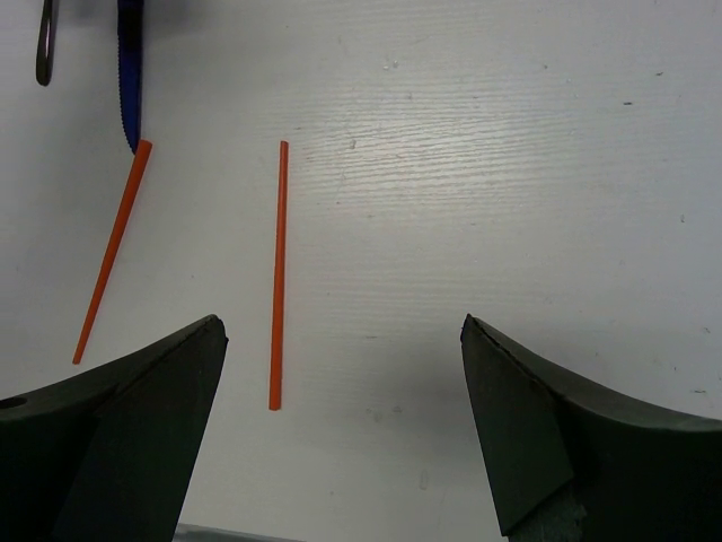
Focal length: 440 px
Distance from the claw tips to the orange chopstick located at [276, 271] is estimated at 16.7 centimetres.
